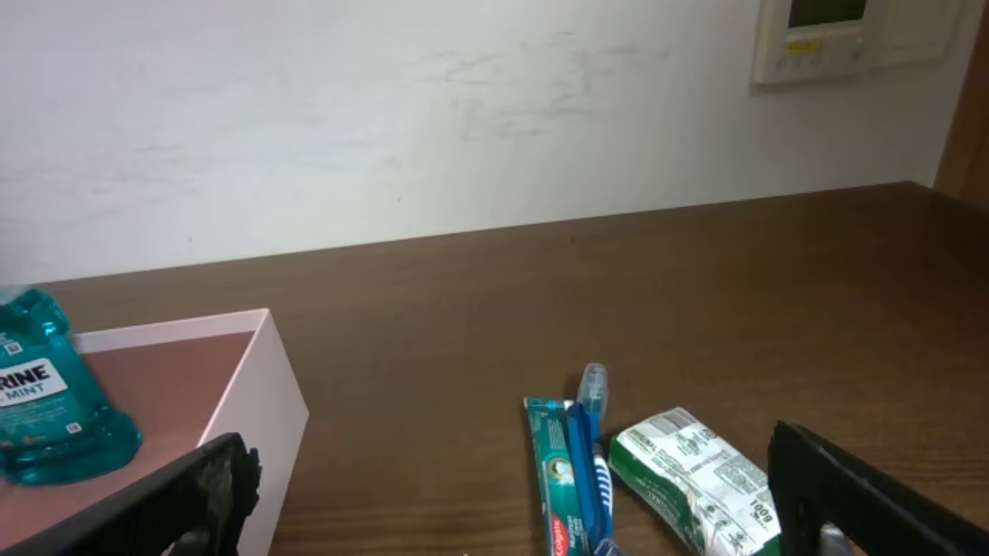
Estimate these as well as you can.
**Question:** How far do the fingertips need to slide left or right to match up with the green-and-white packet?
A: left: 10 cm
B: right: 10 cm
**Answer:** B

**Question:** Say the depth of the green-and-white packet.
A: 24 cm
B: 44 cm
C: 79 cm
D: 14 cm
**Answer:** A

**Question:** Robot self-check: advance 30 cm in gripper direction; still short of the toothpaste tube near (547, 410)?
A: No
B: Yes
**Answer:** A

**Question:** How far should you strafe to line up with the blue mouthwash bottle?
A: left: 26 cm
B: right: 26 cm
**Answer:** A

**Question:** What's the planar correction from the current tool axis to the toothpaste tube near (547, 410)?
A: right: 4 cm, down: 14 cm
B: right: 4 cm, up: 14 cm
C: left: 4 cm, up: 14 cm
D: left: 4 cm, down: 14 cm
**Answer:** A

